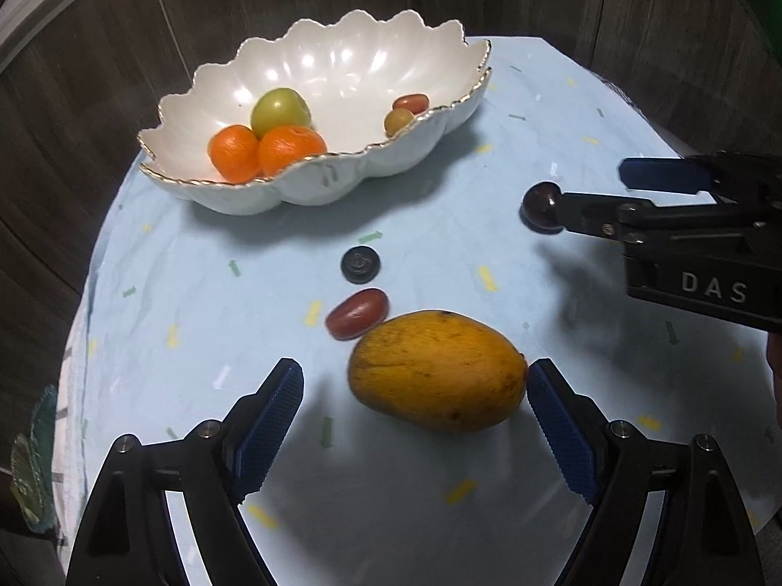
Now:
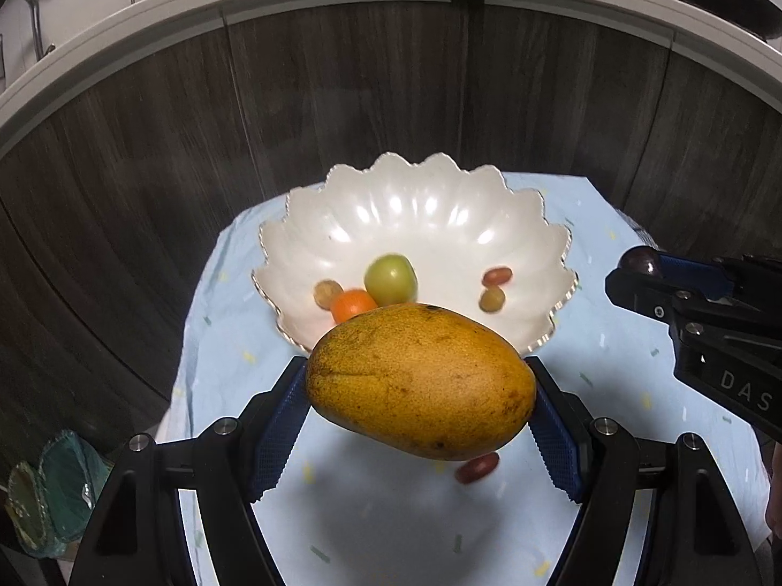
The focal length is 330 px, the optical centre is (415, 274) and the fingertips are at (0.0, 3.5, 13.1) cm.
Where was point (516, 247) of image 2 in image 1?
[438, 78]
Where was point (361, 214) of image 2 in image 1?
[271, 76]
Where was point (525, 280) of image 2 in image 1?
[440, 103]
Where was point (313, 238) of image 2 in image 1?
[219, 105]
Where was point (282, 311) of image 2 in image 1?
[167, 167]
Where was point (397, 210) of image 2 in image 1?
[309, 65]
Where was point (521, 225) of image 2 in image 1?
[444, 58]
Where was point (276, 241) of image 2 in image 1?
[175, 109]
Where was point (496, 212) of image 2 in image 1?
[417, 51]
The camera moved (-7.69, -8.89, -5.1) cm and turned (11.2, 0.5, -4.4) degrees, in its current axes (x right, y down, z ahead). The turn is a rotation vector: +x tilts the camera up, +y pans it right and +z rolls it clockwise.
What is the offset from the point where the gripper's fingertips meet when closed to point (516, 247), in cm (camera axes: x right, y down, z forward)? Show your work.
In image 1: (438, 78)
Lens distortion: too large to triangulate
Estimated depth ≈ 33.1 cm
Right of the camera ≈ 10.5 cm
Down from the camera ≈ -2.8 cm
From the fingertips = (right, down, depth) − fingertips = (10.5, -2.8, 33.1) − (0.0, 3.5, 13.1) = (10.5, -6.3, 20.0) cm
Between the fingers? no
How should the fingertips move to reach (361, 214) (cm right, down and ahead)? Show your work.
In image 1: (271, 76)
Lens distortion: too large to triangulate
Estimated depth ≈ 36.4 cm
Right of the camera ≈ -6.1 cm
Down from the camera ≈ -6.8 cm
From the fingertips = (right, down, depth) − fingertips = (-6.1, -6.8, 36.4) − (0.0, 3.5, 13.1) = (-6.1, -10.3, 23.3) cm
Between the fingers? no
